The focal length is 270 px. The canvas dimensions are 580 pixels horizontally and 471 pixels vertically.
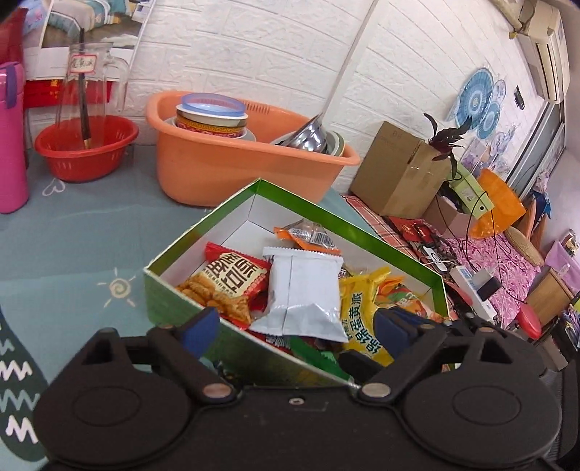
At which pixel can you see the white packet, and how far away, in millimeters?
(303,294), 210 millimeters

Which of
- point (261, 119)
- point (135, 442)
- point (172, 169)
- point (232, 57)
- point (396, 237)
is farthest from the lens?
point (396, 237)

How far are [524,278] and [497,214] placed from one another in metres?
0.417

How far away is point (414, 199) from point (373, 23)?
523 mm

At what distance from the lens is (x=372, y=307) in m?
0.211

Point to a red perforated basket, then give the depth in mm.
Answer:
[86, 154], 256 mm

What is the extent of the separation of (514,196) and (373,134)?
0.778m

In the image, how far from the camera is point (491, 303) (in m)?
0.642

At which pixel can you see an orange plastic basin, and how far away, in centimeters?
(218, 170), 30.5 centimeters

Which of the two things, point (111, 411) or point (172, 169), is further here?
point (172, 169)

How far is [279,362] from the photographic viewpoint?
166 millimetres

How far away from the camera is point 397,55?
53.7cm

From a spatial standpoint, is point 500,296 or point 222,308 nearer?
point 222,308

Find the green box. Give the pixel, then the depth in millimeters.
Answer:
[170, 290], 165 millimeters

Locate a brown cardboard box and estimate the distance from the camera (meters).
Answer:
(395, 170), 0.682 meters

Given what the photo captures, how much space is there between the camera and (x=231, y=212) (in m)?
0.293

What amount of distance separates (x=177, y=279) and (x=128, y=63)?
37.4 centimetres

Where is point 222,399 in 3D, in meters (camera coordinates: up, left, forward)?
(-0.036, 0.018, 0.056)

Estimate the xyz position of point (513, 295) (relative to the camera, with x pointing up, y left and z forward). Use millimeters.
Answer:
(-182, -840, 791)

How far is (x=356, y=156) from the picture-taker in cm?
39.9

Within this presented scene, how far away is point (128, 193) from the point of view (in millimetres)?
319

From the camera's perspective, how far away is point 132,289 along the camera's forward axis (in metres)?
0.223
